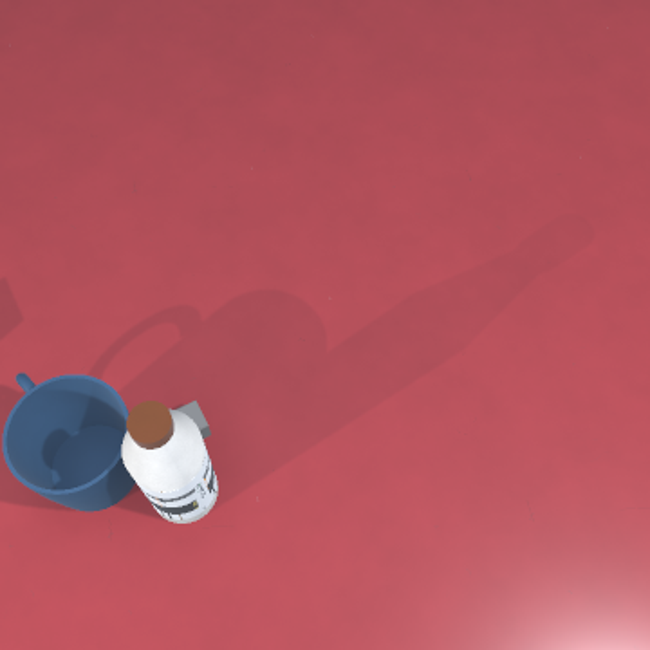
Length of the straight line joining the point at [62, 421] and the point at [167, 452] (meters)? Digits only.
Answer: 0.180
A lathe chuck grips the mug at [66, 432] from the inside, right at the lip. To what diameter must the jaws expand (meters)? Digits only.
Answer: 0.091
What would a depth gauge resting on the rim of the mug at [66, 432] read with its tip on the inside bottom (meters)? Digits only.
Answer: 0.091
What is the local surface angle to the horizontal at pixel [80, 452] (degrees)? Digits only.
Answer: 0
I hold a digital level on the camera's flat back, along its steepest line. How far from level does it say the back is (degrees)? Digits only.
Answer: 27
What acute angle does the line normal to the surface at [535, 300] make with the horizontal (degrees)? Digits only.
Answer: 90
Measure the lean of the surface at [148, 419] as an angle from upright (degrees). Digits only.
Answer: 90
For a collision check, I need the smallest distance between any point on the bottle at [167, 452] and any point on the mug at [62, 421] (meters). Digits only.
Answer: 0.005
